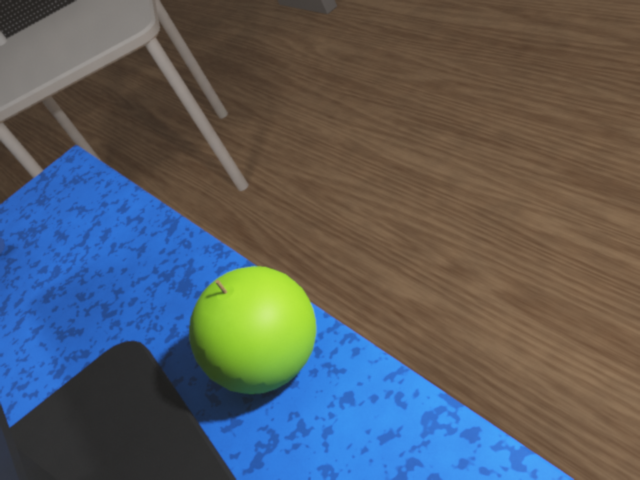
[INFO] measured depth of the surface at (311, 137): 190.2 cm.
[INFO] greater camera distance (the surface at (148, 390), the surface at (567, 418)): The surface at (567, 418).
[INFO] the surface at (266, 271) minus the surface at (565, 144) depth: -104.8 cm.
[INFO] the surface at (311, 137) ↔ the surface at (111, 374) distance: 141.4 cm.
